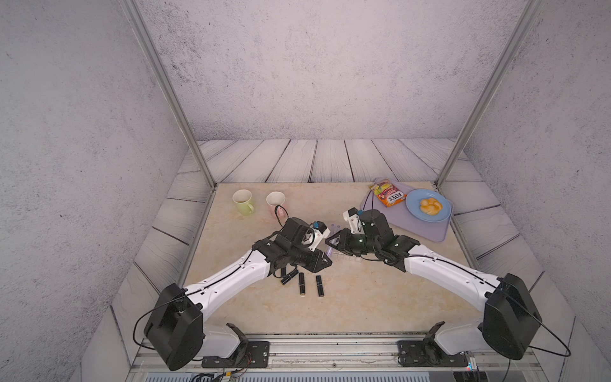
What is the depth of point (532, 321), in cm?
44.3
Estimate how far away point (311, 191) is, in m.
1.214
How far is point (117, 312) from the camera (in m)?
0.670
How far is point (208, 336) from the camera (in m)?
0.513
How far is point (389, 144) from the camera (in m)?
1.093
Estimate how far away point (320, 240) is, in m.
0.726
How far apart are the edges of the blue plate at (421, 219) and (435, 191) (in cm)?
18.8
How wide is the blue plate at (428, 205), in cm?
19.7
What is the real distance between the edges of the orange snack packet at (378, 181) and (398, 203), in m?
0.145
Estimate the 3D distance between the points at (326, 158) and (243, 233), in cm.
51.6
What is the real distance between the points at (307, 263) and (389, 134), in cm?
69.1
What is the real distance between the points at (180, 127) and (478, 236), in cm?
130.2
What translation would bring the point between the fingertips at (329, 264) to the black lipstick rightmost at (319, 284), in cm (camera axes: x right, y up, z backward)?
-2.9, -10.2, -10.1
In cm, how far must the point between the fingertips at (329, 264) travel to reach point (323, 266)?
4.3
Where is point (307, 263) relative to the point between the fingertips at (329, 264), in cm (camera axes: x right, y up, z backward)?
-7.0, 2.2, 8.1
